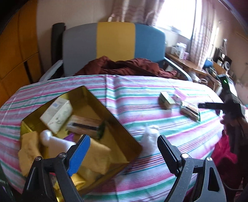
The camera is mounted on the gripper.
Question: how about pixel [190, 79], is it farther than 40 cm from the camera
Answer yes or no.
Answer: Yes

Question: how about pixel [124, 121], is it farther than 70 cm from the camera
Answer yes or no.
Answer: No

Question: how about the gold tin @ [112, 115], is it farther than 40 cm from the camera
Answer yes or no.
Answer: No

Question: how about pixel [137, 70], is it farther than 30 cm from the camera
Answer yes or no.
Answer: Yes

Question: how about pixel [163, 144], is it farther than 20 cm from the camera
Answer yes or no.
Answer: No

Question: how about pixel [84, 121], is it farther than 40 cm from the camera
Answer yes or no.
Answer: No

